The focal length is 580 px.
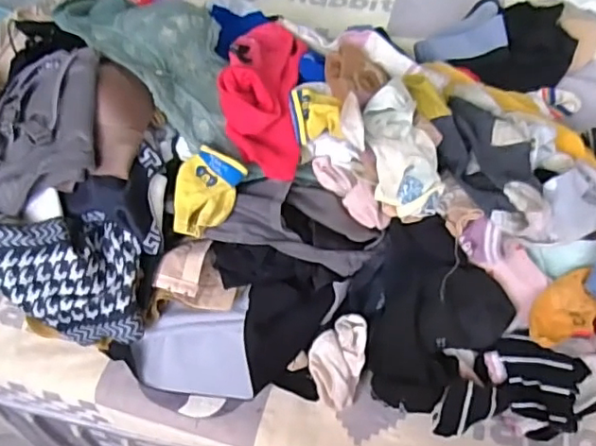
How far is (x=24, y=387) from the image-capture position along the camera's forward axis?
0.671 metres

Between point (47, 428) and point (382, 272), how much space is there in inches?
20.61

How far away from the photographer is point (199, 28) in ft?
2.154

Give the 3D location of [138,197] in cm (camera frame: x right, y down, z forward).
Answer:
(-16.1, -2.6, 58.4)

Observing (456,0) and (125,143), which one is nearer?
(125,143)

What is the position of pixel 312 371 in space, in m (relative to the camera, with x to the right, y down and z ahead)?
(0.015, 0.152, 0.590)

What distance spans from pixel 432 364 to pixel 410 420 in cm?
7.0

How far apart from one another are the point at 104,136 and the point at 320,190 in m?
0.229

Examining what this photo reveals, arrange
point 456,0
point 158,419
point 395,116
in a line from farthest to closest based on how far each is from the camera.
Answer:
point 456,0
point 158,419
point 395,116

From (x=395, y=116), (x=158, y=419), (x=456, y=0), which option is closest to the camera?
(x=395, y=116)

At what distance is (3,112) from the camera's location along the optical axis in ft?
2.034

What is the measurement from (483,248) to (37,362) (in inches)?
19.93

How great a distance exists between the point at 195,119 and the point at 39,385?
35.6 centimetres

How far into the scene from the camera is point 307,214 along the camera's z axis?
0.608 metres

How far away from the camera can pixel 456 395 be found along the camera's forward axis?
562 millimetres

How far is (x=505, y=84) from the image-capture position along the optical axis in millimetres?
857

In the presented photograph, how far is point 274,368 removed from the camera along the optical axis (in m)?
0.586

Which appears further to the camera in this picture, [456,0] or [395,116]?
[456,0]

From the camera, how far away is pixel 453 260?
0.585 meters

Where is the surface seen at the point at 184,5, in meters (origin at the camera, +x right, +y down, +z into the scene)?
(-0.129, -0.248, 0.657)

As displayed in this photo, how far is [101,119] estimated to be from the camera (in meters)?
0.586

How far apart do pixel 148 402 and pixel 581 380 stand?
445mm
